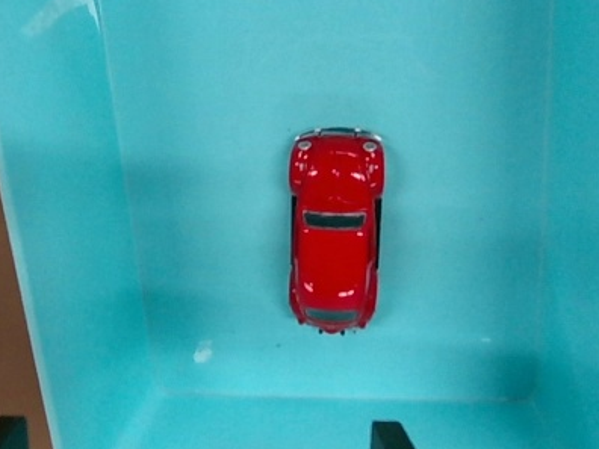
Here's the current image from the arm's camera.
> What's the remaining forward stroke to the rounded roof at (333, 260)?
About 4.8 inches
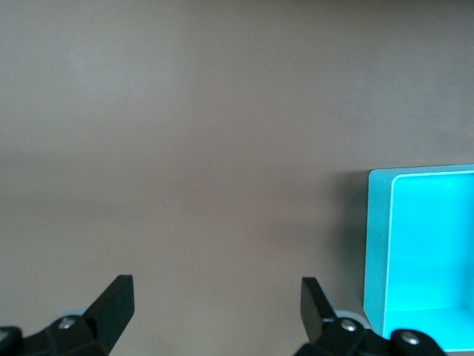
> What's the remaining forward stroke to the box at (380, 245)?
About 12.8 inches
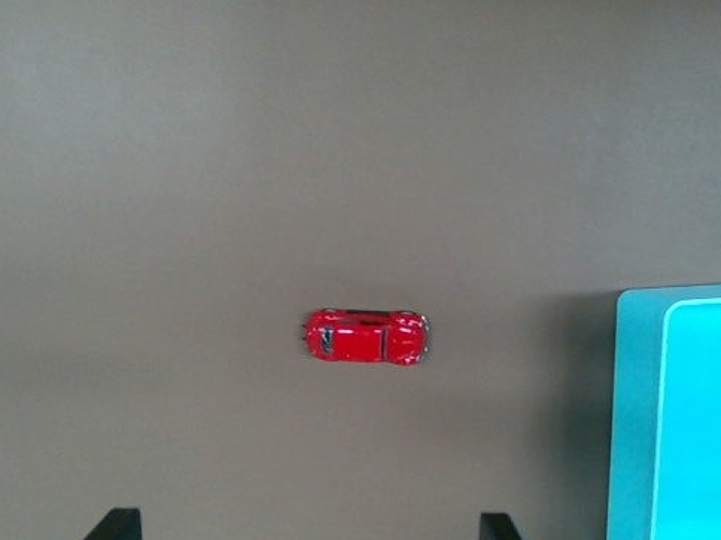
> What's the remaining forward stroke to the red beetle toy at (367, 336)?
About 13.5 inches
